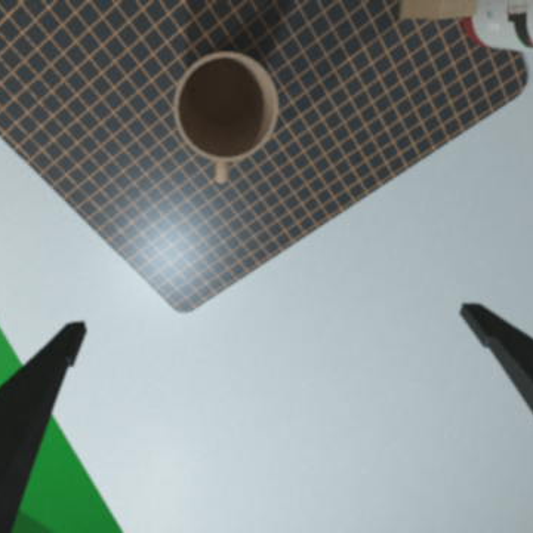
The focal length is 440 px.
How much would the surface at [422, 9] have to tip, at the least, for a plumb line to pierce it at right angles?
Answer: 90°
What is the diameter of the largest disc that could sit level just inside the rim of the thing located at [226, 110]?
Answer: 6.6cm
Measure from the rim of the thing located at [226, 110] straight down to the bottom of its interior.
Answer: 8.5cm
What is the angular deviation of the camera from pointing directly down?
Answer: 31°
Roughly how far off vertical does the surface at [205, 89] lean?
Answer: 90°
